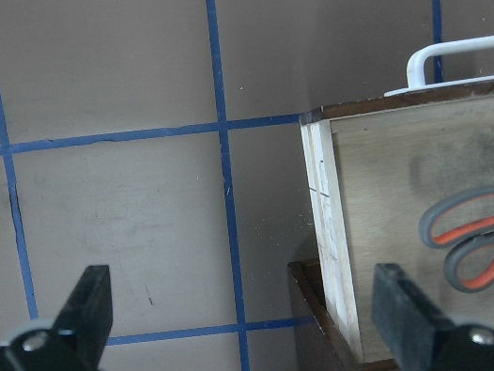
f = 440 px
<question>If the end effector travels 42 centimeters straight along where it's pointed, does it stop short of the scissors?</question>
<answer>No.</answer>
<question>Sideways adjustment for the scissors (centimetres)?</question>
<answer>21.8 centimeters right.</answer>
